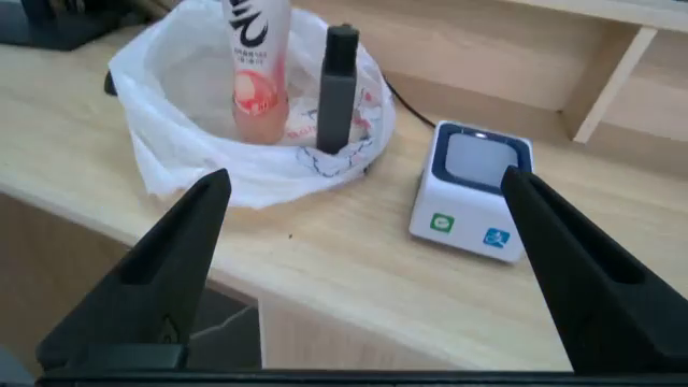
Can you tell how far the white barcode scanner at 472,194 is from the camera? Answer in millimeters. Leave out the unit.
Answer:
286
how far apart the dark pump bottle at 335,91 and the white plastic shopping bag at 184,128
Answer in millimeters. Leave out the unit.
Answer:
145
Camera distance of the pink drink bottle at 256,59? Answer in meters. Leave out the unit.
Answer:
0.344
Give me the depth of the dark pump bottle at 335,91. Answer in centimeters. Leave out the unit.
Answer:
33.7
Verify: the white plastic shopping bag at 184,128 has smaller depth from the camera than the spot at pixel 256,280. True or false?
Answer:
False.
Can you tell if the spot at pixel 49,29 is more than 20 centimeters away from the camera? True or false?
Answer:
True.
